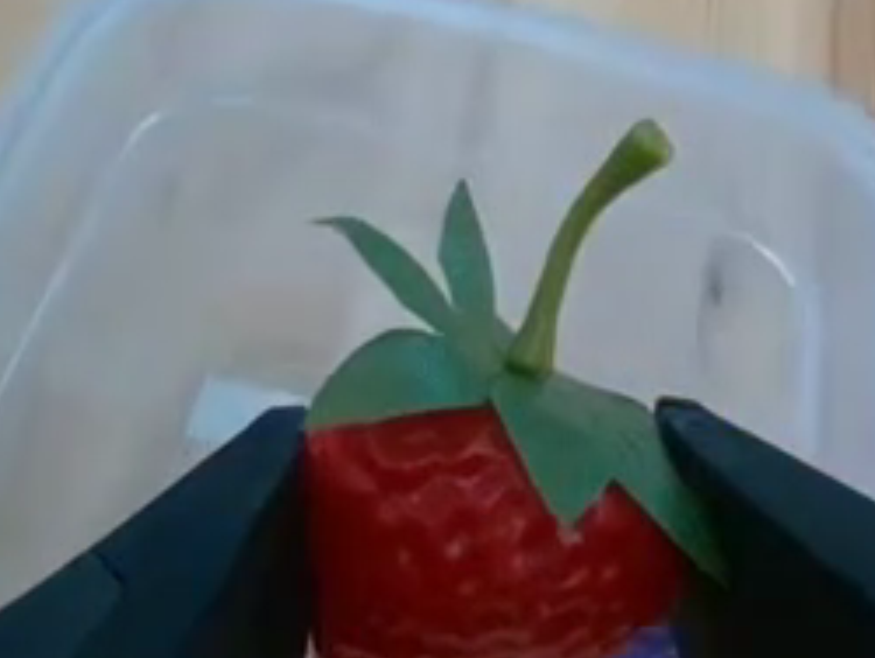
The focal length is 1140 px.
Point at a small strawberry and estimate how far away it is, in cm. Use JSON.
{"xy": [505, 523], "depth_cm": 8.8}
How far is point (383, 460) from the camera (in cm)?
9.2
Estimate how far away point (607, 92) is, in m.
0.158
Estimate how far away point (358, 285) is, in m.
0.231
